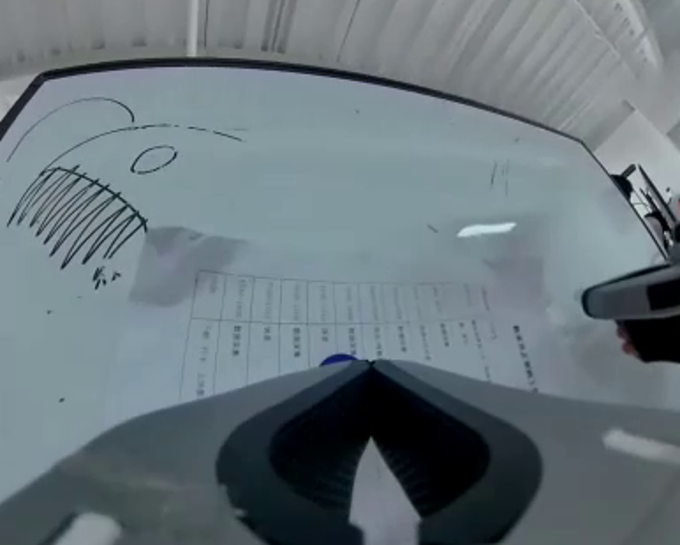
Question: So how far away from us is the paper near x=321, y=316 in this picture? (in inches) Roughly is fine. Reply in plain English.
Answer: Along the camera's viewing axis, the paper near x=321, y=316 is 6 inches out.

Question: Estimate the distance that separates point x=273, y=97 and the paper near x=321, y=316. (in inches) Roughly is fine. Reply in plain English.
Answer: The real-world distance between point x=273, y=97 and the paper near x=321, y=316 is approximately 9 inches.

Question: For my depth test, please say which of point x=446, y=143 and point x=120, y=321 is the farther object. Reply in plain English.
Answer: When point x=446, y=143 and point x=120, y=321 are compared by camera distance, the farther is point x=446, y=143.

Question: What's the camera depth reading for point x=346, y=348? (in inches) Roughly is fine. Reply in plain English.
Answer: From the look of it, point x=346, y=348 is 6 inches from the camera.

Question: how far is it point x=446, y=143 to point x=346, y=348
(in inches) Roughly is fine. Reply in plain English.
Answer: In the real scene, point x=446, y=143 and point x=346, y=348 are separated by 10 inches, point to point.

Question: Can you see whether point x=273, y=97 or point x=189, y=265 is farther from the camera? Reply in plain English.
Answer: Of point x=273, y=97 and point x=189, y=265, the one sitting further away is point x=273, y=97.

